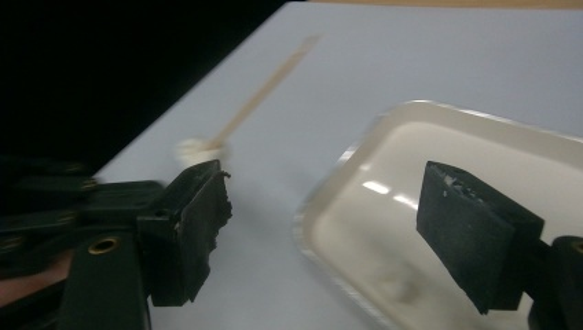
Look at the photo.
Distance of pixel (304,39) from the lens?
41.1 centimeters.
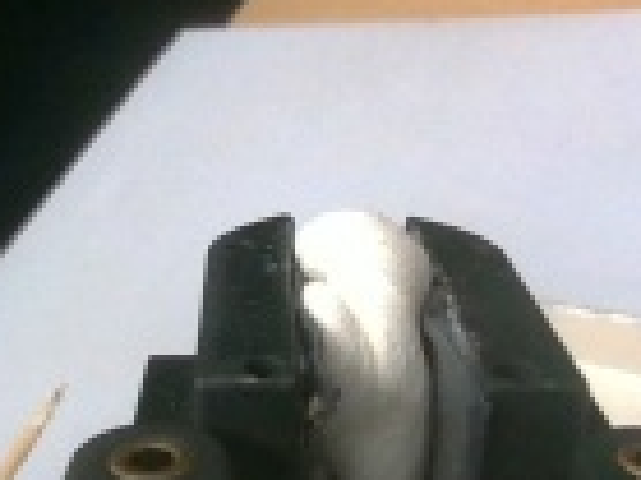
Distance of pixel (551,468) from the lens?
8.0 centimeters.
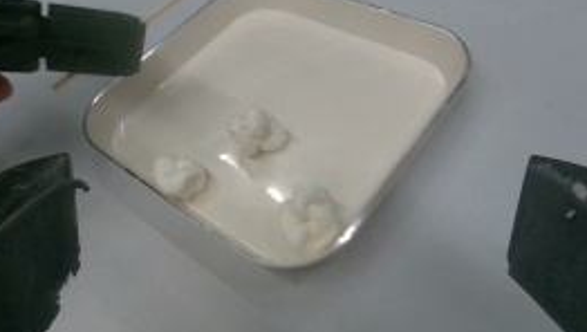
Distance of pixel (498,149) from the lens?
22.2 centimeters.
